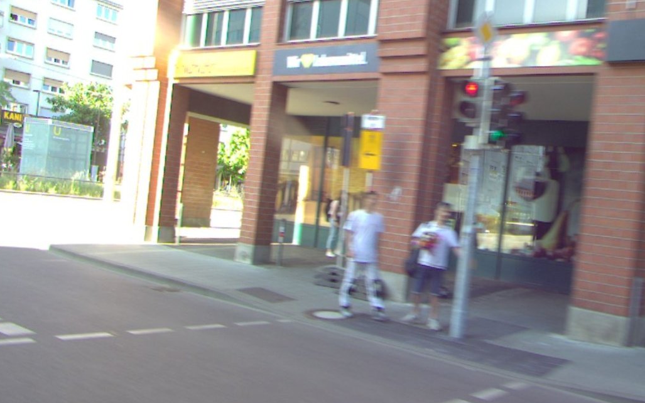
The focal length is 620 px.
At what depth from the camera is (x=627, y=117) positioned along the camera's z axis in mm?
7838

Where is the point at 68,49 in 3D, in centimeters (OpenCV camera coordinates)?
(-2432, -1424, 6682)

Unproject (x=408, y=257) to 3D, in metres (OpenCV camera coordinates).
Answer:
(1.21, 0.75, 8.59)

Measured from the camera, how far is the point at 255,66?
13344 mm

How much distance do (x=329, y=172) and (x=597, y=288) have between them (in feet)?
33.2

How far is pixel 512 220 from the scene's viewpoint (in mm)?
13305

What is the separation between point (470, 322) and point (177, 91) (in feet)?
31.2

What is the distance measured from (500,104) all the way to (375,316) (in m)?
3.50

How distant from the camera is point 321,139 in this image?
57.3 ft

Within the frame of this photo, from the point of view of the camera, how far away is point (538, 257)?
42.2 ft

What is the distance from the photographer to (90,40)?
68253 mm

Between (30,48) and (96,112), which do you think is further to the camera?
(30,48)

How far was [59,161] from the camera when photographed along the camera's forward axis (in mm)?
44564

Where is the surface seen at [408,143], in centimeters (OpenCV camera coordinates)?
(144, -93, 1028)

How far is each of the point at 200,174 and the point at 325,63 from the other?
9.98m

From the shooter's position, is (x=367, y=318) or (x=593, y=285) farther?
(x=367, y=318)

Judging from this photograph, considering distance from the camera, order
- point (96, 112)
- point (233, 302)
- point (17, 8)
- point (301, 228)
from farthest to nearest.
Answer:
point (17, 8) → point (96, 112) → point (301, 228) → point (233, 302)

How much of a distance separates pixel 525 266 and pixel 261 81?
6.75 metres

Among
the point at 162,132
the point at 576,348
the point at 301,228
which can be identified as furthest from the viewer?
the point at 301,228

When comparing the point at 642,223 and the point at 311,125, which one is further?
the point at 311,125

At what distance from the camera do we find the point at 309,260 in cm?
1490

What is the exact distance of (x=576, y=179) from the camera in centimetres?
1238

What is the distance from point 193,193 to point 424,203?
12160 mm
